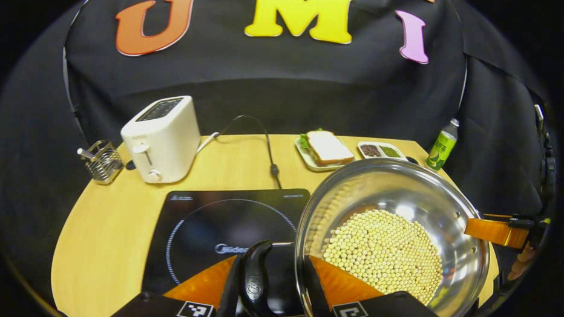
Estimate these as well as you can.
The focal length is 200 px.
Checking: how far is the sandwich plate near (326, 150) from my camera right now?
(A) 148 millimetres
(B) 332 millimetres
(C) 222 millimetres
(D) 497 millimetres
D
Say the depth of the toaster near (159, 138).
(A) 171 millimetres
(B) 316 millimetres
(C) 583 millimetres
B
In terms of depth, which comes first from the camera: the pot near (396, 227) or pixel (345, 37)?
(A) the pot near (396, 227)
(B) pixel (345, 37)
A
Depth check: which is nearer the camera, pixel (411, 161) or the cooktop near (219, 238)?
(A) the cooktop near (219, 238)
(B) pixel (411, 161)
A
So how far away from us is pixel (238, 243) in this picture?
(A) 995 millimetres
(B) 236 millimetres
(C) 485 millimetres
B
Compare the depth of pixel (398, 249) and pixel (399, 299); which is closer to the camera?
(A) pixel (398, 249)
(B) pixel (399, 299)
B
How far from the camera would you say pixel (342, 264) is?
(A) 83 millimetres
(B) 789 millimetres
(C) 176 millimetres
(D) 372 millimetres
C
